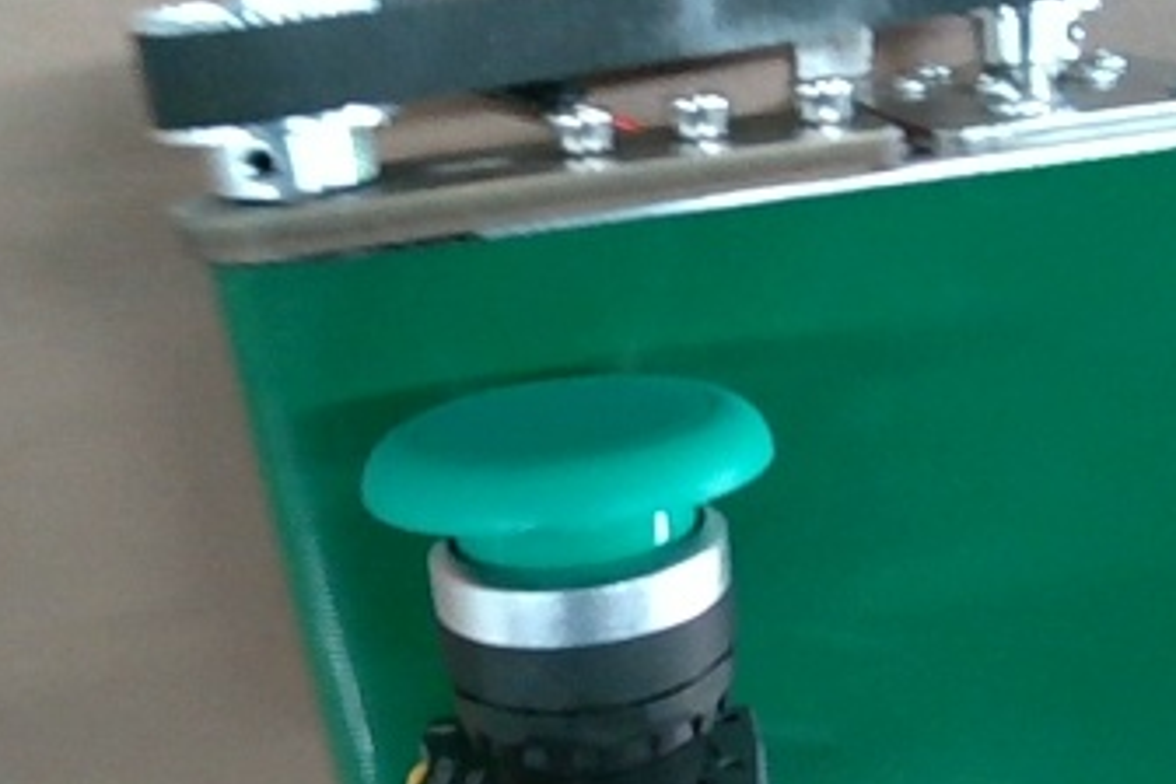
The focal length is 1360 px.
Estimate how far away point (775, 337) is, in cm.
16.2
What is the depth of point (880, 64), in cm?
18.8
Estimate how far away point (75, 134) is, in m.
0.202
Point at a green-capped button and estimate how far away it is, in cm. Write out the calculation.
Pixel: (554, 477)
Opposite edges: (365, 497), (772, 458)
Span in the image = sqrt((772 - 365)^2 + (497 - 458)^2) = 409 px
Physical span: about 3.8 cm
Distance = focal length * physical span / span in the image = 1360 * 3.8 / 409 = 12.6 cm
